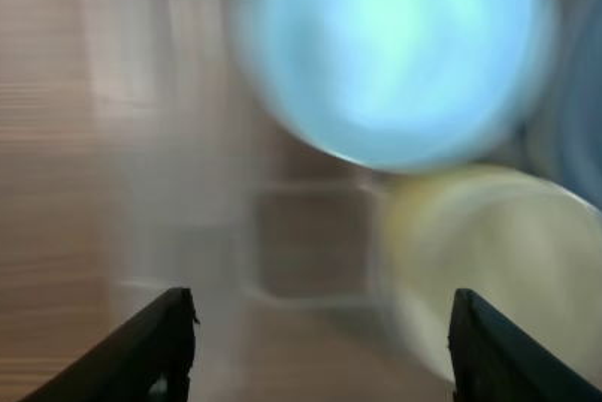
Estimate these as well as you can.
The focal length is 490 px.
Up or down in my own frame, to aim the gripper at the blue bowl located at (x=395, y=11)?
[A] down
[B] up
[B] up
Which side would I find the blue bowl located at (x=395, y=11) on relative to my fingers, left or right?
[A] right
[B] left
[A] right
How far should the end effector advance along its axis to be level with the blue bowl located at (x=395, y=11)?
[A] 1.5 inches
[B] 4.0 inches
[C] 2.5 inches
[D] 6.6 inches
[D] 6.6 inches
